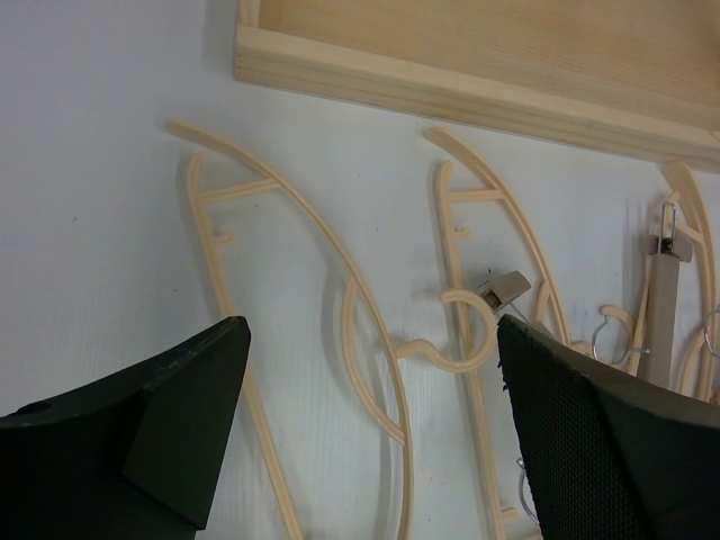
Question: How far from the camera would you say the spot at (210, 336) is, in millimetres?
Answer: 122

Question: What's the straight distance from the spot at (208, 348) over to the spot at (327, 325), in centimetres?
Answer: 23.4

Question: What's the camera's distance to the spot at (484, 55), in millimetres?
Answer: 415

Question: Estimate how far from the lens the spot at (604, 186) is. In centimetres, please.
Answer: 44.3

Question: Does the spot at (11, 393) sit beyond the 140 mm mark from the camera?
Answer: yes

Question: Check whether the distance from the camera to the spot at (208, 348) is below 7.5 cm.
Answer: no

